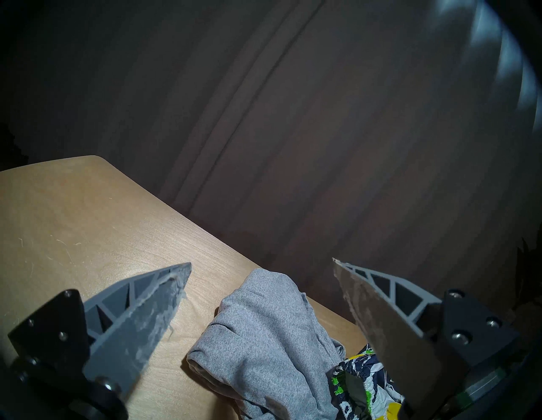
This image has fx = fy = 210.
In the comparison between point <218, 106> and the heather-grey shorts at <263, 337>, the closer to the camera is the heather-grey shorts at <263, 337>.
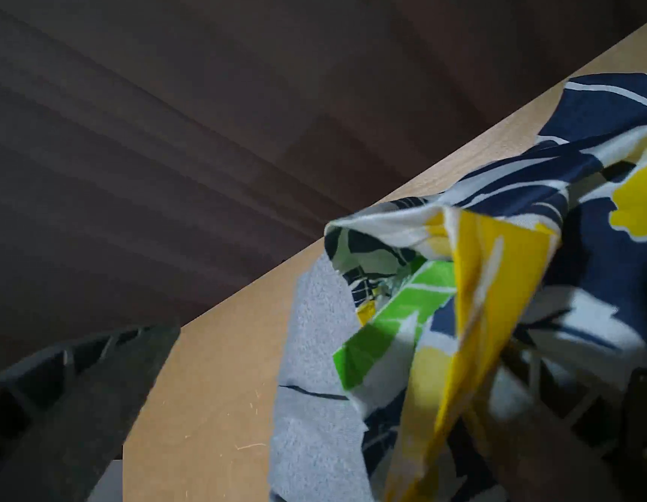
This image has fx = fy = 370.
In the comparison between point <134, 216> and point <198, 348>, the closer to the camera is point <198, 348>.
